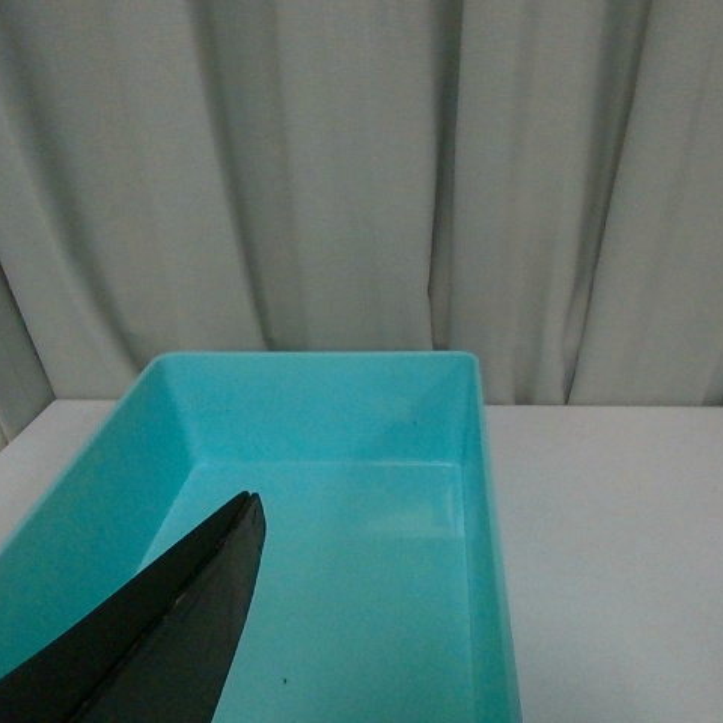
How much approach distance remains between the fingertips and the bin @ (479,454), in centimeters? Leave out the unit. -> 21.2
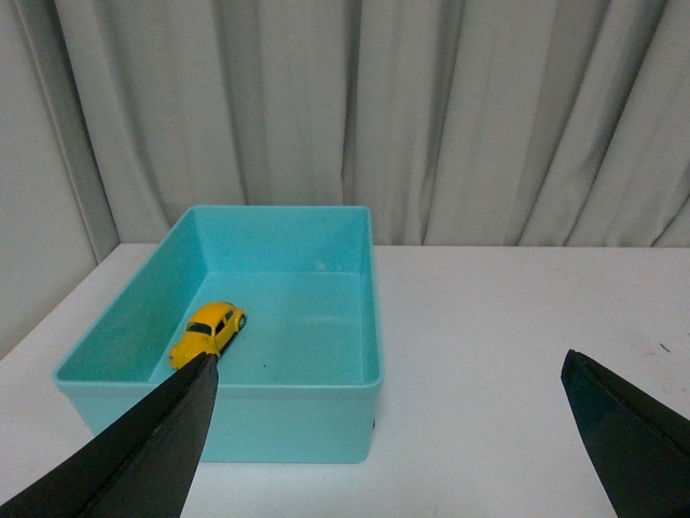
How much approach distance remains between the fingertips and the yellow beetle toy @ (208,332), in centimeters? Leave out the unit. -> 26.3
